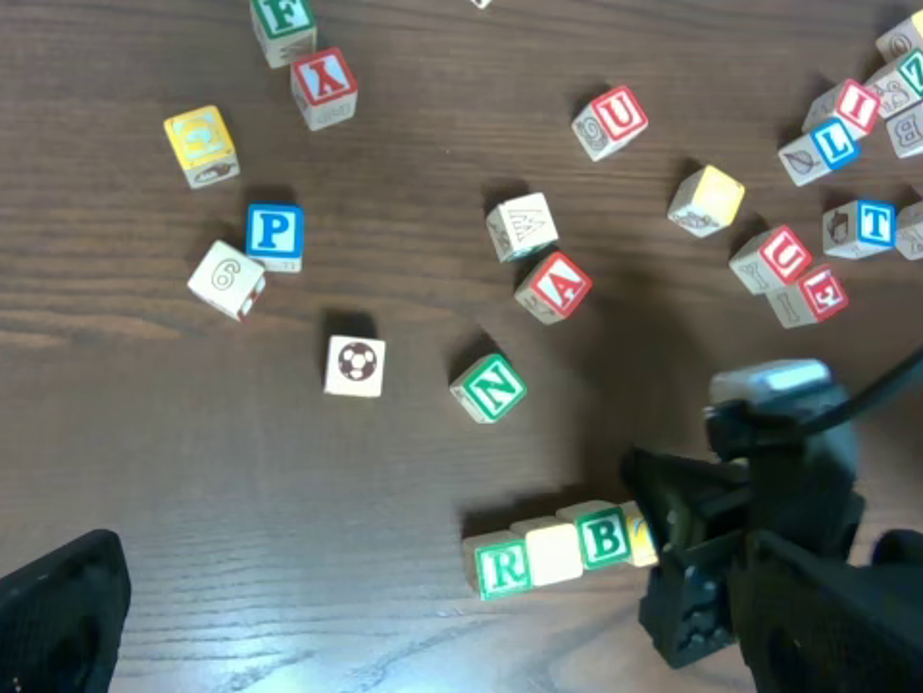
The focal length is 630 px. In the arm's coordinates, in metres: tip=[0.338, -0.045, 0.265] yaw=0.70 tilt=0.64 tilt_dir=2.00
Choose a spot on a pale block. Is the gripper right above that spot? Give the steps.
Pale block: pixel (772, 258)
Going straight down, the gripper lands at: (326, 478)
Offset right in the picture ≈ 0.276 m
Offset up in the picture ≈ 0.139 m
Picture right, in the arm's axes = (cos(yaw), sin(yaw)) = (cos(0.70), sin(0.70)) = (0.765, 0.644)
Picture up, in the arm's axes = (-sin(yaw), cos(yaw)) = (-0.644, 0.765)
Move = offset right × picture right + offset up × picture up = 0.276 × (0.765, 0.644) + 0.139 × (-0.644, 0.765) = (0.122, 0.284) m
Target = tip + move = (0.338, -0.045) + (0.122, 0.284) = (0.460, 0.239) m
Length of the move = √(0.122² + 0.284²) = 0.309 m
Lined up (within 0.02 m)? 0.309 ≥ 0.02, so no
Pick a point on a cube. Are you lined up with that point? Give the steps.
Cube: pixel (229, 278)
Going straight down, the gripper lands at: (326, 478)
Offset right in the picture ≈ -0.057 m
Offset up in the picture ≈ 0.107 m
Picture right, in the arm's axes = (cos(yaw), sin(yaw)) = (cos(0.70), sin(0.70)) = (0.765, 0.644)
Picture up, in the arm's axes = (-sin(yaw), cos(yaw)) = (-0.644, 0.765)
Move = offset right × picture right + offset up × picture up = -0.057 × (0.765, 0.644) + 0.107 × (-0.644, 0.765) = (-0.113, 0.045) m
Target = tip + move = (0.338, -0.045) + (-0.113, 0.045) = (0.225, 0.000) m
Length of the move = √((-0.113)² + 0.045²) = 0.122 m
Lined up (within 0.02 m)? 0.122 ≥ 0.02, so no
